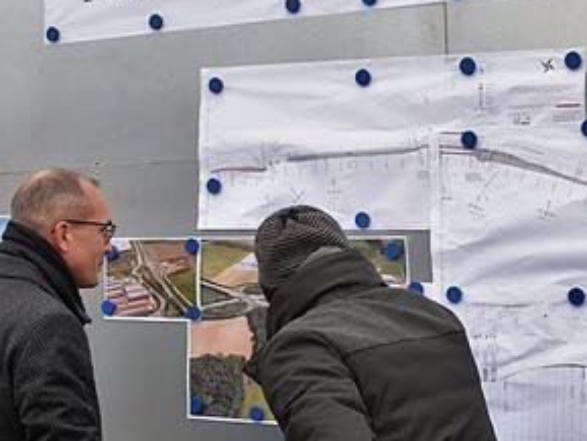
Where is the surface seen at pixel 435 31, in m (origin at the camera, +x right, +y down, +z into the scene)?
(0.39, -0.51, 3.55)

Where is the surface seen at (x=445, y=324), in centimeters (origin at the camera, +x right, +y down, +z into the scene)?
(31, 21, 268)

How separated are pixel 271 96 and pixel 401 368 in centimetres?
146

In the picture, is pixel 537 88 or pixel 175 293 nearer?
pixel 537 88

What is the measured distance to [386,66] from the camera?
3615 millimetres

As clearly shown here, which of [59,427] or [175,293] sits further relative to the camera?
[175,293]

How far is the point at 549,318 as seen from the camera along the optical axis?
11.0 ft

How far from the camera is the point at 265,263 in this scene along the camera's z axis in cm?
281

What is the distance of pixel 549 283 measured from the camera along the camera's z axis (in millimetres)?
3358

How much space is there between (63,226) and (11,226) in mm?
138

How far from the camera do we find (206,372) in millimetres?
3948

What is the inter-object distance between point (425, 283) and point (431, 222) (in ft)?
0.55

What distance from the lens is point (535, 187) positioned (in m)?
3.37

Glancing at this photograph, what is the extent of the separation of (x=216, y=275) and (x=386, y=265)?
1.89ft

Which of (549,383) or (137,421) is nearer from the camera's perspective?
(549,383)

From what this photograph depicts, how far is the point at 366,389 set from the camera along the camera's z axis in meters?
2.51

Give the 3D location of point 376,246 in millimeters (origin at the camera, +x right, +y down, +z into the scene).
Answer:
(230, 73, 3624)

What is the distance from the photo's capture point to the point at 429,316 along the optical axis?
268cm

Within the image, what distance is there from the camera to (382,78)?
11.9 ft

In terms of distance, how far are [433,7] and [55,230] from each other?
116 centimetres

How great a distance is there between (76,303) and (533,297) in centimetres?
116
